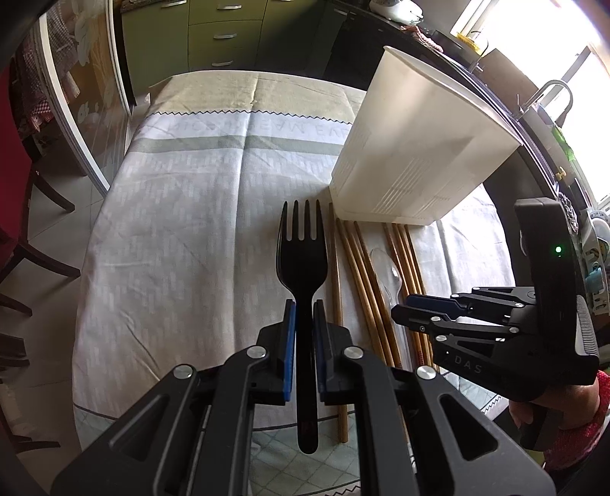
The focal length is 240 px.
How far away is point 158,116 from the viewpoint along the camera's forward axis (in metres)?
0.23

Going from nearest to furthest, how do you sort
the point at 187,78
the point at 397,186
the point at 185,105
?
the point at 397,186, the point at 185,105, the point at 187,78

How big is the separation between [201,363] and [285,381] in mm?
122

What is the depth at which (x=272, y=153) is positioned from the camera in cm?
24.5

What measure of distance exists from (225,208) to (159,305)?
4.17 inches

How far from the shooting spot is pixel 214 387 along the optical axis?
6.5cm

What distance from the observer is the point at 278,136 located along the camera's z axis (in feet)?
0.85

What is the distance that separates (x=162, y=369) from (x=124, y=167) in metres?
0.21

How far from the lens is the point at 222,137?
23.9 centimetres

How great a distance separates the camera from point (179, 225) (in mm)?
191

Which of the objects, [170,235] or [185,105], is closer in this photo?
[170,235]

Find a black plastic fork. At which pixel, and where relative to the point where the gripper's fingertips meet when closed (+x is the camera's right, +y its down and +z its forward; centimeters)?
[302,260], offset (0.0, -2.9, -0.2)

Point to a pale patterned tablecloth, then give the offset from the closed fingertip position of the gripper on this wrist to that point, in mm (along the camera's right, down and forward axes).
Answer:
(190, 228), offset (-100, -54, 62)

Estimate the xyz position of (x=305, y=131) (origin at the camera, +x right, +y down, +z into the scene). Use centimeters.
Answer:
(0.4, -15.1, 27.3)

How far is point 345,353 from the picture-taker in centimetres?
8.0

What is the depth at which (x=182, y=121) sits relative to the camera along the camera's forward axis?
0.23 metres

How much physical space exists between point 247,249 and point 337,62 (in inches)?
59.30

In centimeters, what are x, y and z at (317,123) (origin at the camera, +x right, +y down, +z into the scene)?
(2.0, -17.1, 28.5)

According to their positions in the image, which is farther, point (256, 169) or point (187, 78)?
point (187, 78)
